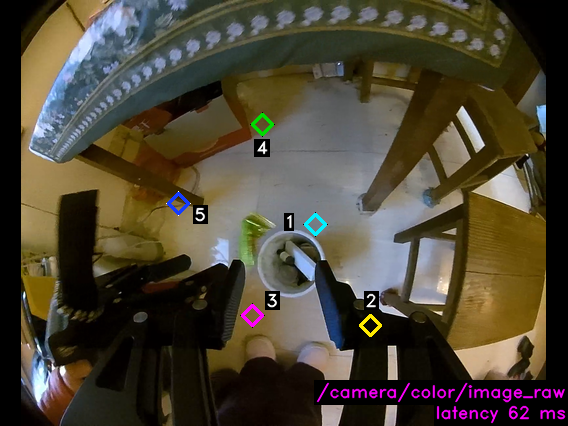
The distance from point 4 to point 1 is 0.502 meters.
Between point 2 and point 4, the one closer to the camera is point 2.
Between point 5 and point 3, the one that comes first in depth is point 3.
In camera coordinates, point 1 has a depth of 0.698 meters.
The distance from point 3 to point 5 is 0.585 meters.
